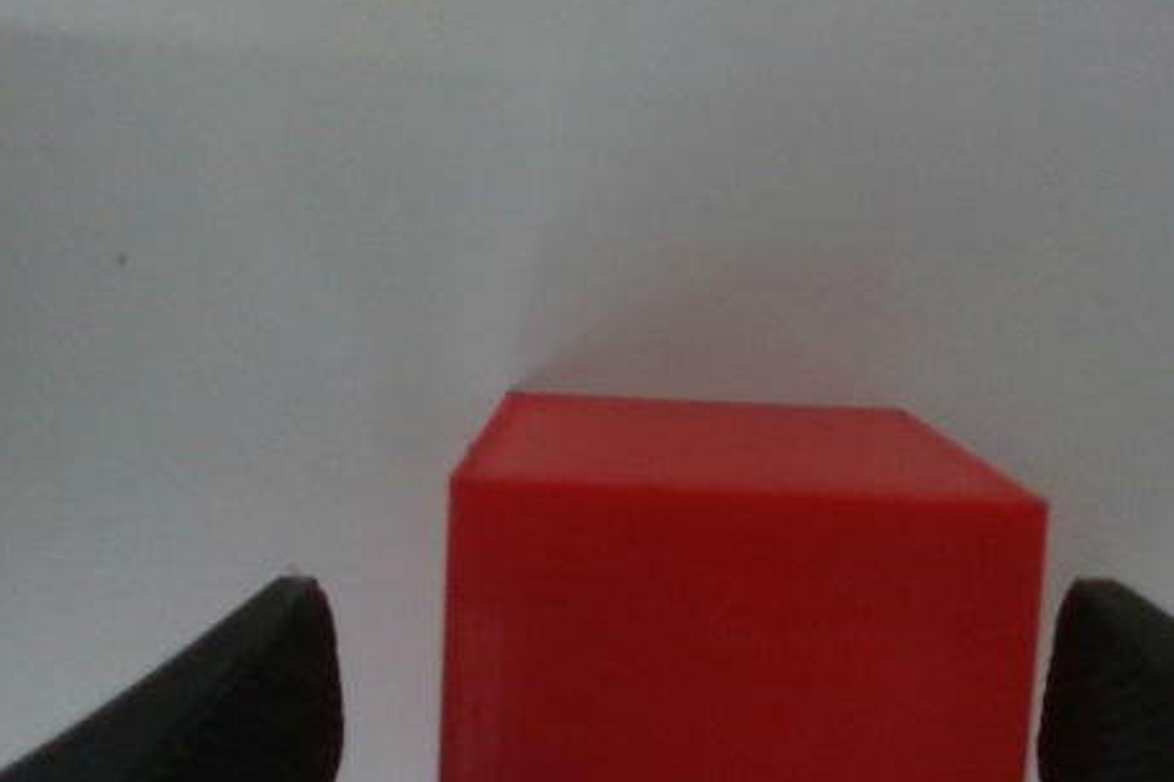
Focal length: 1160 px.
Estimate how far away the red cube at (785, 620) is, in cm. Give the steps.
Physical size ≈ 4.8 cm
Endpoints: (447, 606), (1036, 632)
Size in pixels = sqrt((1036 - 447)^2 + (632 - 606)^2) = 590 px
Distance = focal length * physical size / size in pixels = 1160 * 4.8 / 590 = 9.4 cm
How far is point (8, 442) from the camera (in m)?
0.144
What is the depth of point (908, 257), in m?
0.142
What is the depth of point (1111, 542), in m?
0.146
